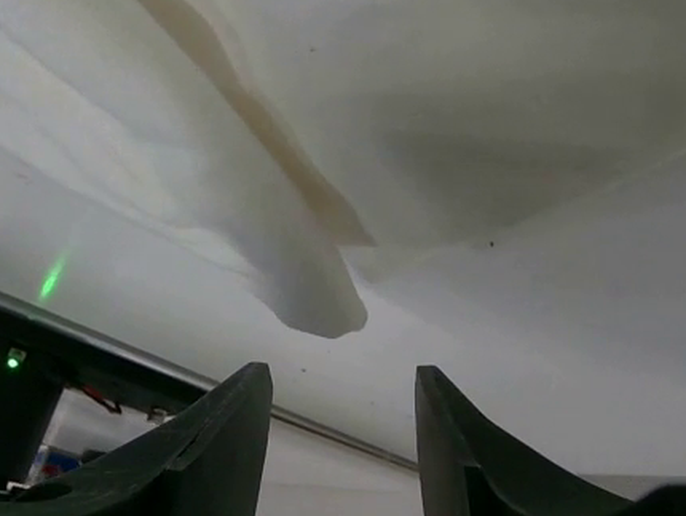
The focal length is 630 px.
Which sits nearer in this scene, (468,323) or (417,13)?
(417,13)

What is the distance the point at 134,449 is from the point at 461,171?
78 mm

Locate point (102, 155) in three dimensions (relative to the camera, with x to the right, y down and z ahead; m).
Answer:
(-0.051, -0.022, 0.136)

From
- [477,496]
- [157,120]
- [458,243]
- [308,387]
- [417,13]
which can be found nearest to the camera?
[477,496]

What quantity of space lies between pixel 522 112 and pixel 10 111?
0.10m

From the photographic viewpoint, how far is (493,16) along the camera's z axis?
91 millimetres

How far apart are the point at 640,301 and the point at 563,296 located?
19mm

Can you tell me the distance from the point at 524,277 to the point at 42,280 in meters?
0.19

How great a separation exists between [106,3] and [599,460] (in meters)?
0.30

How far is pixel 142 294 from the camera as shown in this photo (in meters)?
0.23

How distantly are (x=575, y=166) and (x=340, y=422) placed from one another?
26.8 centimetres

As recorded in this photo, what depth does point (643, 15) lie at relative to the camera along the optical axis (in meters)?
0.09

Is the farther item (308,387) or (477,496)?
(308,387)

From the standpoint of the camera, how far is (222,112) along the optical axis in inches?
4.81

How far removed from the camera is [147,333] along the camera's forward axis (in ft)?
0.92

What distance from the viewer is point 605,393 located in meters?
0.22

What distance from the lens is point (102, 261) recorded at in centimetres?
21.3

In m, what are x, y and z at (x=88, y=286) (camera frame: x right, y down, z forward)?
(-0.097, 0.011, 0.242)

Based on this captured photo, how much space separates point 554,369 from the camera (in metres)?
0.21

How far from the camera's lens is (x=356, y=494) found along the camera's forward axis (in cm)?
50.3

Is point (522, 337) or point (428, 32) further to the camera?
point (522, 337)

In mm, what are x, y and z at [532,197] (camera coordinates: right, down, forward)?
(38, -12, 127)

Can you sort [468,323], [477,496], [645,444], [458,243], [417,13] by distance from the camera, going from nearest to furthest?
[477,496] → [417,13] → [458,243] → [468,323] → [645,444]
